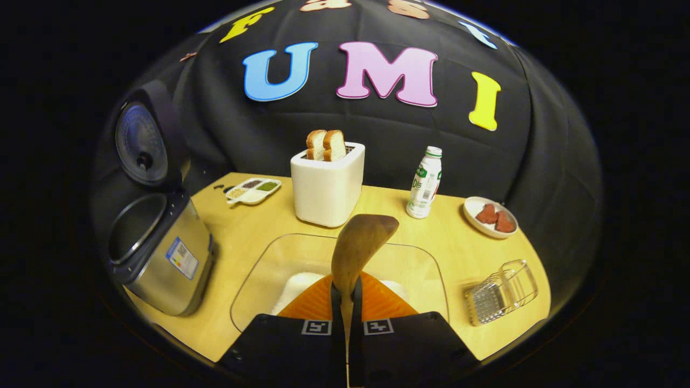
Input: So how far away from us is the wooden spoon near (360, 243) in this picture? Give it in cm.
Output: Around 9.8 cm
Input: depth from camera for the wooden table near (259, 226)
Give it in cm.
Output: Around 36.7 cm
Input: Say which is more distant from the camera: the divided condiment dish near (253, 190) or the white toaster near (327, 183).
Output: The divided condiment dish
Input: Check: the small bottle near (425, 182) nearer than 90 cm to camera? Reply YES or NO.
Output: YES
